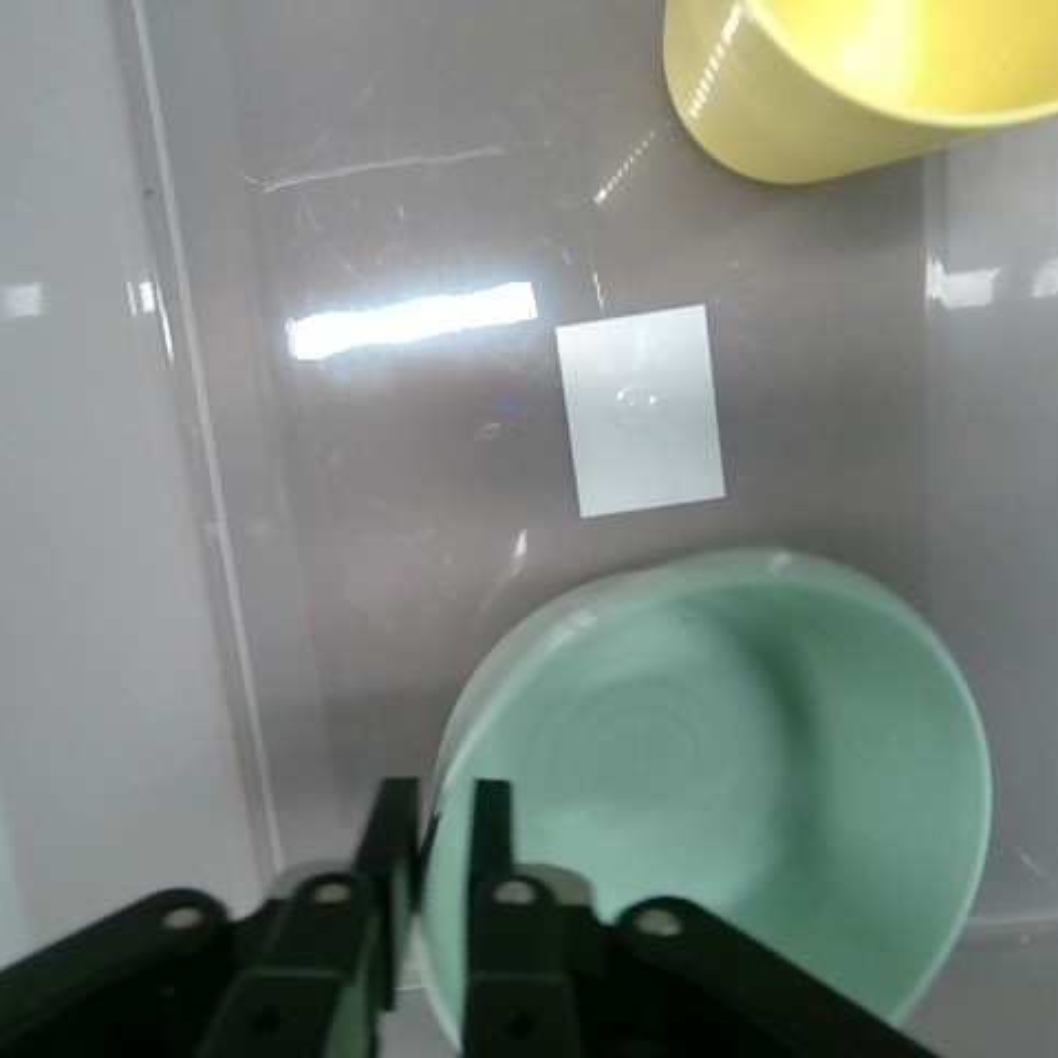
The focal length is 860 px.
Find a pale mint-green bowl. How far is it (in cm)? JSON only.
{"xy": [739, 732], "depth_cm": 20.9}
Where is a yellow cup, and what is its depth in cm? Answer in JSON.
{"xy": [796, 89], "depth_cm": 12.2}
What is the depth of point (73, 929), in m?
0.228
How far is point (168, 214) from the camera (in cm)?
19.8
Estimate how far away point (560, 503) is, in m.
0.210
